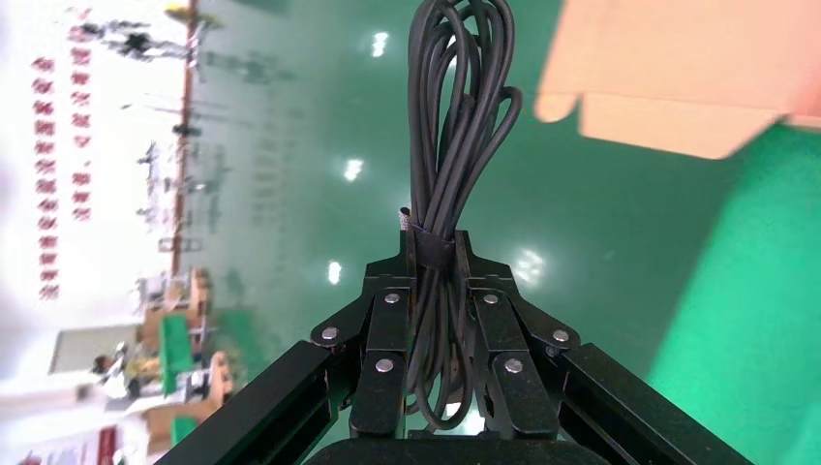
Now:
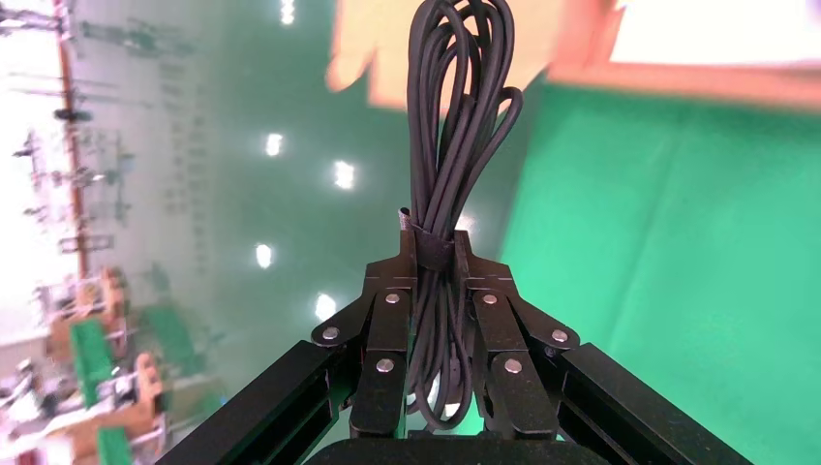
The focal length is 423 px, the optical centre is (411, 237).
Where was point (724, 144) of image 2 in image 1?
out of view
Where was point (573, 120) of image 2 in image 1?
[798, 163]
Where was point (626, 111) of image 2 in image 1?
out of view
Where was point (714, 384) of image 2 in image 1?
out of view
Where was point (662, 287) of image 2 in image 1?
out of view
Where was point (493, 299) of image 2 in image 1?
on the gripper
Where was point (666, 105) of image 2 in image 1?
out of view
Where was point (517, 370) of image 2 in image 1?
on the gripper
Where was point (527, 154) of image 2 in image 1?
[737, 192]
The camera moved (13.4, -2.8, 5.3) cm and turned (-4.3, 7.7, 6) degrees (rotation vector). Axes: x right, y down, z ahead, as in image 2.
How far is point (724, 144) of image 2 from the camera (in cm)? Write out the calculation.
In image 1: out of view, so can't triangulate
Depth by eye ≈ 25.5 cm
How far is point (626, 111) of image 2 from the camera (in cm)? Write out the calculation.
In image 1: out of view, so can't triangulate
Depth by eye ≈ 28.9 cm
